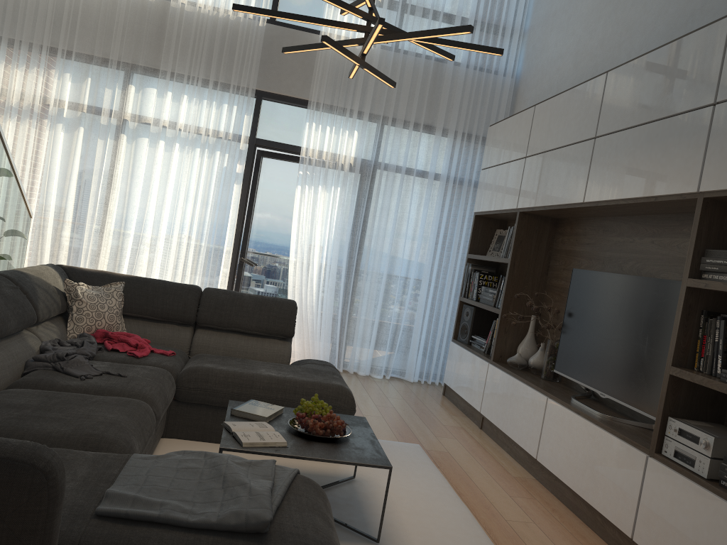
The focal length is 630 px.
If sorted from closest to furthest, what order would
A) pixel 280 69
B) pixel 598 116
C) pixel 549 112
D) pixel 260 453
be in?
pixel 260 453 < pixel 598 116 < pixel 549 112 < pixel 280 69

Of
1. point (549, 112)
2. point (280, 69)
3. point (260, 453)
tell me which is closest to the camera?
point (260, 453)

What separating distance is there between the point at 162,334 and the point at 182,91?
255 centimetres

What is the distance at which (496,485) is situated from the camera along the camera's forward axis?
358 centimetres

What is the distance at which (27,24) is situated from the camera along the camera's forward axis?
531cm

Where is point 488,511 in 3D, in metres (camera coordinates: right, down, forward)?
(0.63, 1.21, 3.18)

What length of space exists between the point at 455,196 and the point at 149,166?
9.24ft

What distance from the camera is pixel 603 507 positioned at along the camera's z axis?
306 centimetres

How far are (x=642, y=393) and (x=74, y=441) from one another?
104 inches

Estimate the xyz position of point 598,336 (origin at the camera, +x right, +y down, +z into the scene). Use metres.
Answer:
(1.38, 0.37, 3.71)

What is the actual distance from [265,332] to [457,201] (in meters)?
2.75

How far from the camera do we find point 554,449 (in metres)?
3.61

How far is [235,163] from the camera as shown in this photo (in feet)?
19.0

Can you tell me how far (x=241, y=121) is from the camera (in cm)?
577

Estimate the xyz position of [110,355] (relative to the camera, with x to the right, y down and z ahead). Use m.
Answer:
(-1.37, 0.45, 3.40)

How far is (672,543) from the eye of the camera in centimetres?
256

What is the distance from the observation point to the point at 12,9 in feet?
17.4

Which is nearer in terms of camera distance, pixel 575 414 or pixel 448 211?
pixel 575 414

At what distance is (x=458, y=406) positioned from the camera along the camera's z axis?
210 inches

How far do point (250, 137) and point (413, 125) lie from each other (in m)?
1.53

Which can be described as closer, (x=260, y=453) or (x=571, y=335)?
(x=260, y=453)

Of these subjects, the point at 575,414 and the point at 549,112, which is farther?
the point at 549,112

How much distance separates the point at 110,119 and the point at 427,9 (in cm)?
306
